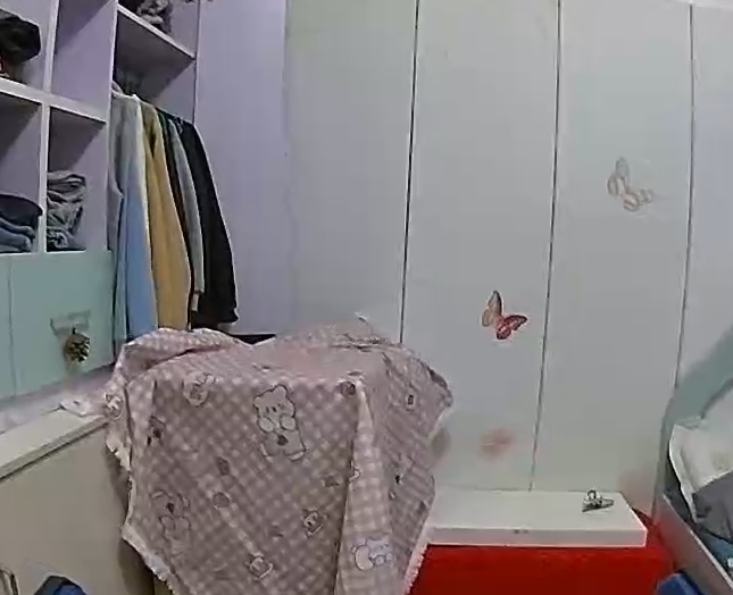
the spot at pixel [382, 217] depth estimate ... 1888 mm.
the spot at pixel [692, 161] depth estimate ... 1779 mm.
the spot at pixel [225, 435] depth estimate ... 1221 mm.
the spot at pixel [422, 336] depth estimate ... 1897 mm.
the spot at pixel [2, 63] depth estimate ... 1056 mm.
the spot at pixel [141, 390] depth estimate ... 1226 mm.
